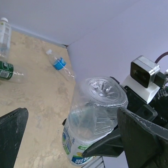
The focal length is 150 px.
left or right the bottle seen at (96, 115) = right
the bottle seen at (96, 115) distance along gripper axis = 1.3 centimetres
